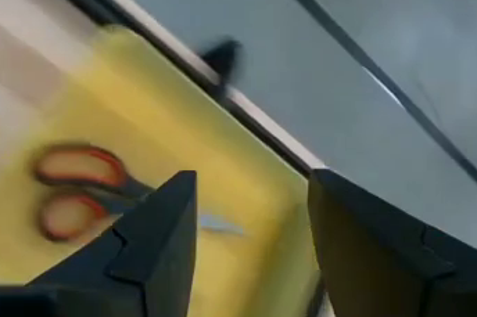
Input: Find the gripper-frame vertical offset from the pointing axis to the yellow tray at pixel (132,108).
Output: 0.073 m down
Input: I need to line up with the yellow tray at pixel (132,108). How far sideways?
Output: 0.088 m left
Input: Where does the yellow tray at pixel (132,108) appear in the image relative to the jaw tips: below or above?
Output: above
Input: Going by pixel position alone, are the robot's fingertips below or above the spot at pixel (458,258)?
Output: above
